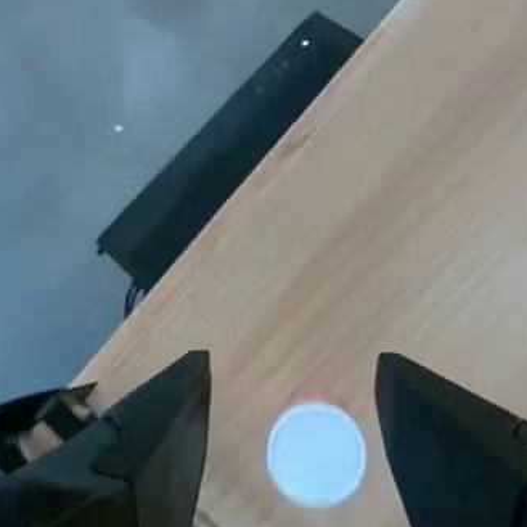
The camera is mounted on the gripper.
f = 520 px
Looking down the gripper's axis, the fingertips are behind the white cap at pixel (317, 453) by 2.3 inches.
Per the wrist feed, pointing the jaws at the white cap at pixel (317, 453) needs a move down.
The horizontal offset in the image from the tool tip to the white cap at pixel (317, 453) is 0.5 inches right.
